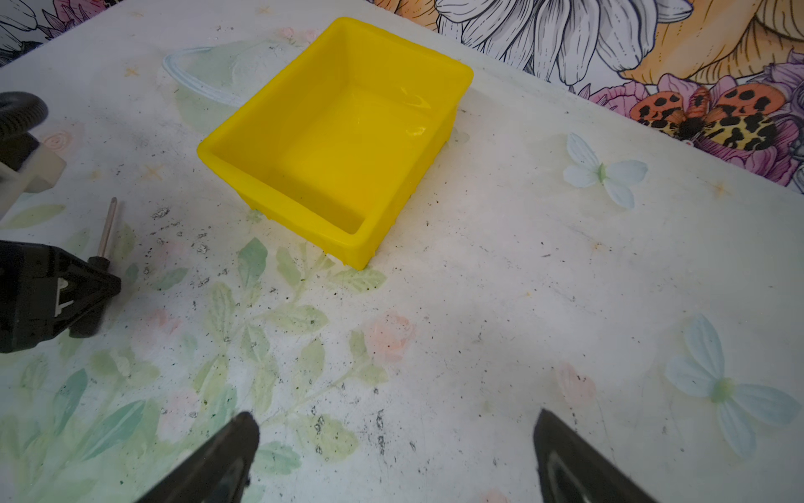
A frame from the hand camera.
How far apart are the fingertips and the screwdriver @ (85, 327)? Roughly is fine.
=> I estimate 32 cm.
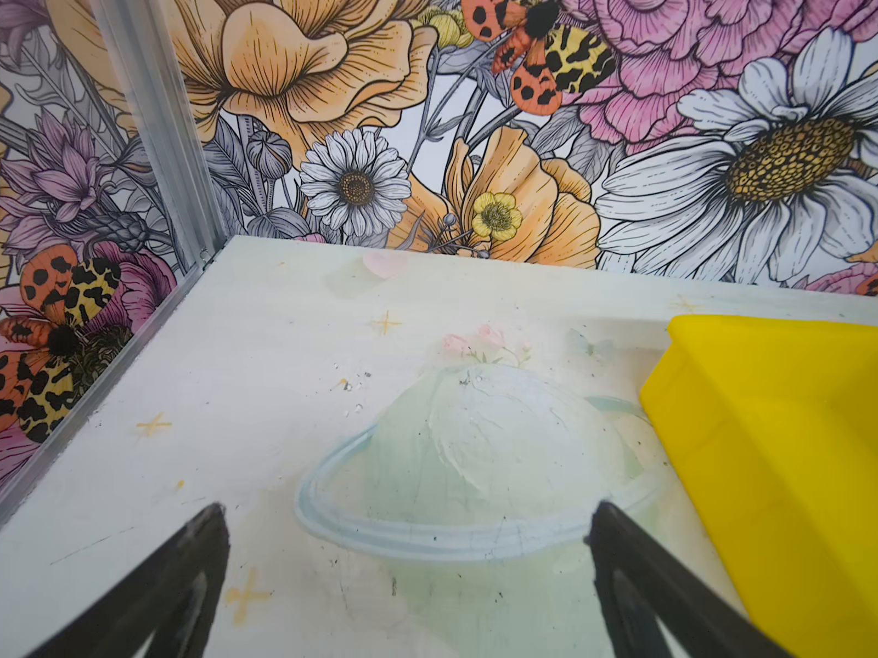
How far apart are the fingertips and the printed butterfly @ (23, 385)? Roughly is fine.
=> I estimate 35 cm.
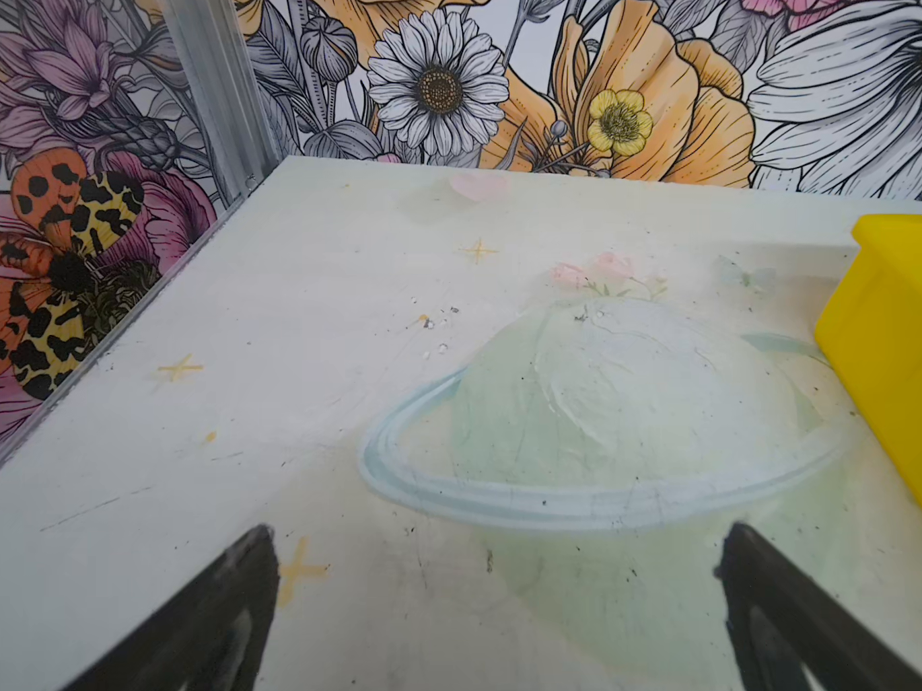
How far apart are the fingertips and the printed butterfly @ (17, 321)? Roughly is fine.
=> I estimate 34 cm.
